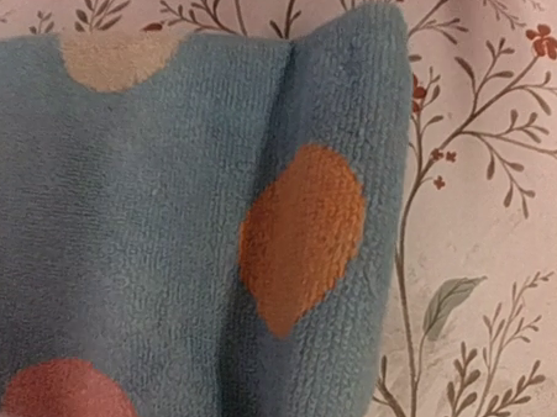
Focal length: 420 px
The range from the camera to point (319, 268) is 0.080 meters.
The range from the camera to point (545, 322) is 0.117 meters.
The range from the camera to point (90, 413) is 0.097 meters.
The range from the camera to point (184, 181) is 0.112 meters.
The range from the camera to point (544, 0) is 0.149 meters.
